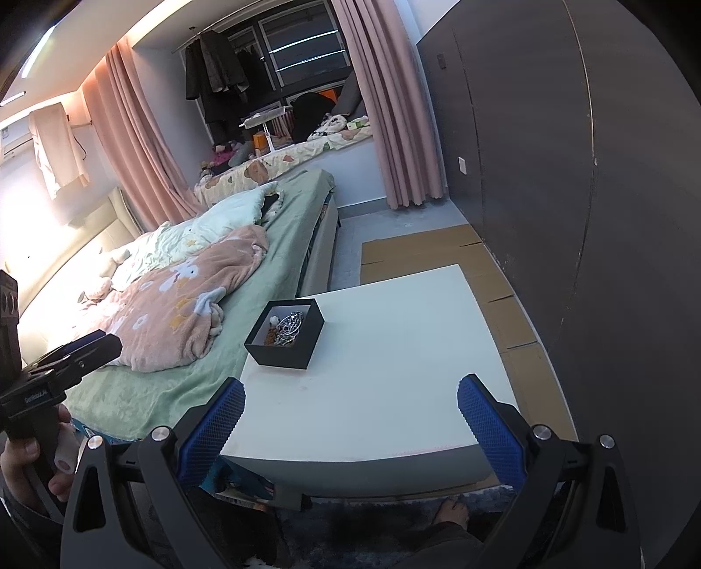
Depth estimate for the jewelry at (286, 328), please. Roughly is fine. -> Approx. 50 cm
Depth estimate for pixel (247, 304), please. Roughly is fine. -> Approx. 66 cm
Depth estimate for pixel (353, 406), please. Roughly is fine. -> Approx. 37 cm
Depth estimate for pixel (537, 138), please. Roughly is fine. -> Approx. 52 cm
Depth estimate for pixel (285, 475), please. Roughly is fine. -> Approx. 39 cm
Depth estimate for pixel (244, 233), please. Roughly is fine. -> Approx. 88 cm
